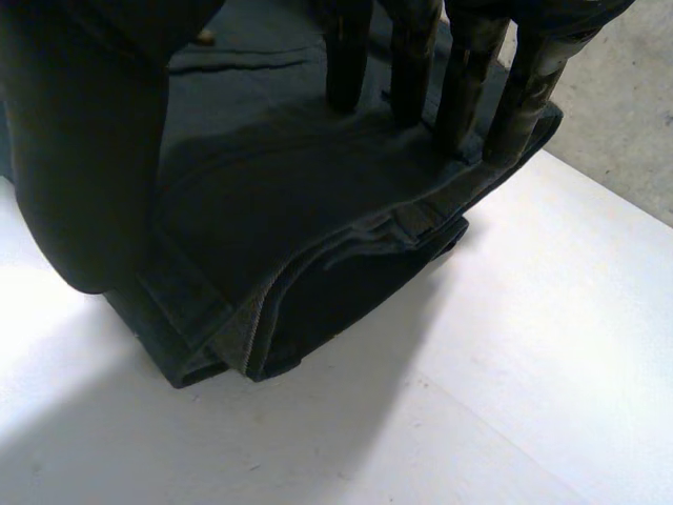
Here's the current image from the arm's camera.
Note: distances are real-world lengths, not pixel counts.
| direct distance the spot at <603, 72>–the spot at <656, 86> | 6.3 cm |
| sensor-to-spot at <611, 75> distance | 52.5 cm |
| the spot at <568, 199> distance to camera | 50.6 cm |
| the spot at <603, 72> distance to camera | 52.8 cm |
